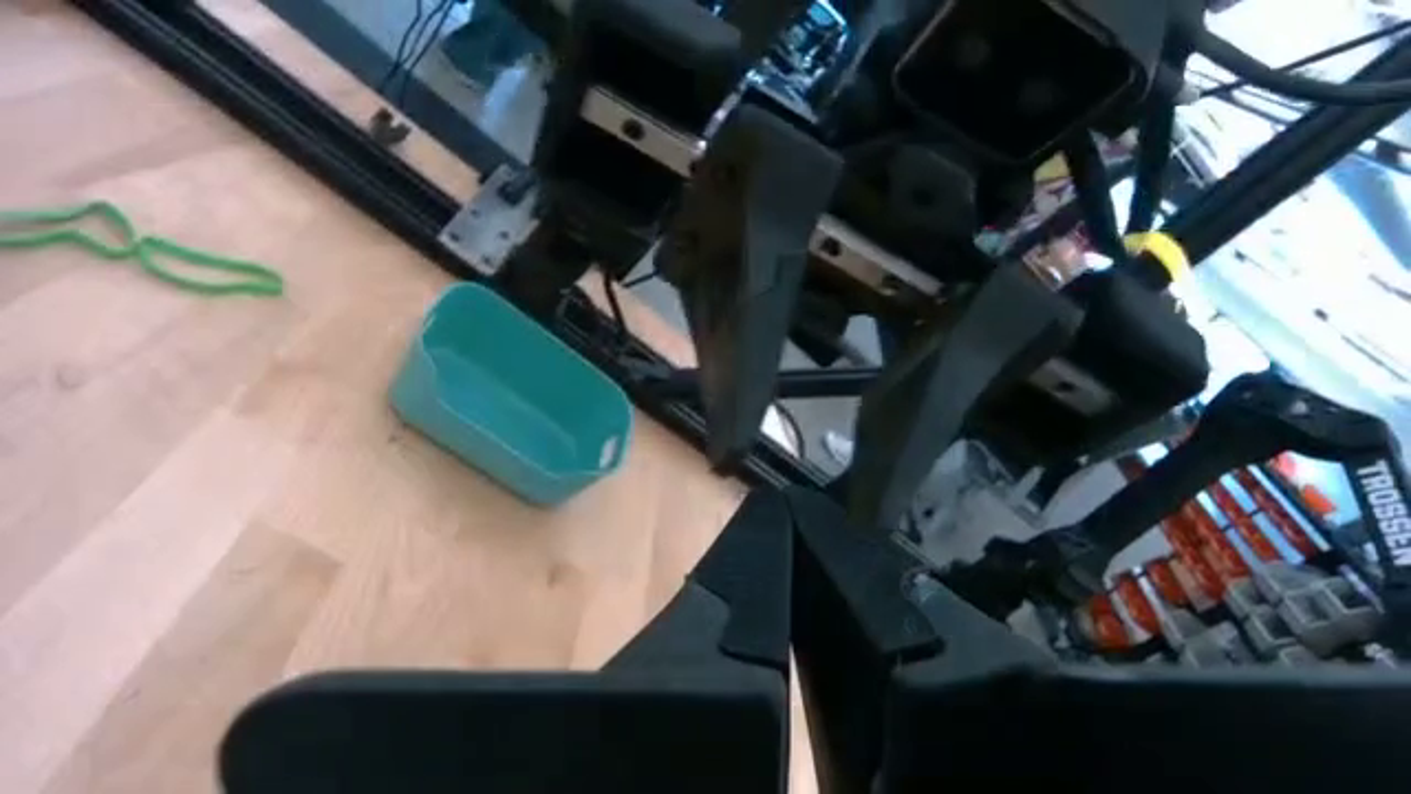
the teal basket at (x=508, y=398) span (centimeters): 16
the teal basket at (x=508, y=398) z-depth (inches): 21
